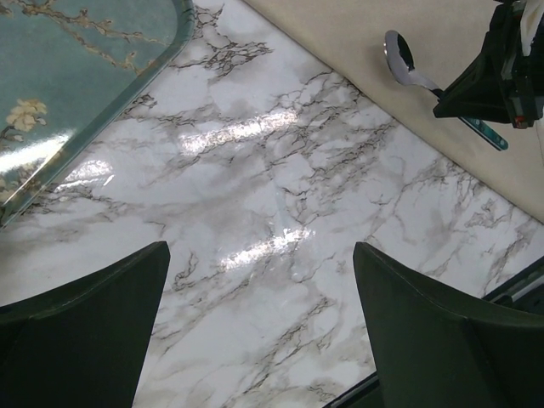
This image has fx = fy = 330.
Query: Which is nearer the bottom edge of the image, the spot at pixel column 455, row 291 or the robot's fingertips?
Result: The spot at pixel column 455, row 291
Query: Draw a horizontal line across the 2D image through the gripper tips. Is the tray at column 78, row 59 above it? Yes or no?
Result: Yes
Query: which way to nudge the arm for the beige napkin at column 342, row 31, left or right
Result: Right
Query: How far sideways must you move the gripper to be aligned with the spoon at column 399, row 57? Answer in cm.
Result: Right by 13.3 cm
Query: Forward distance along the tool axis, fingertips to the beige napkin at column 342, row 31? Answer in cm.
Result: Approx. 28.6 cm
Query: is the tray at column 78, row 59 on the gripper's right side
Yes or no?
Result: No
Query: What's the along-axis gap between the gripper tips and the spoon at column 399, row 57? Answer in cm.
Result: Approx. 24.7 cm
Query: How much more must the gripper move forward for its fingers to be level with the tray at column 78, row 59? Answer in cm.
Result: Approx. 16.4 cm
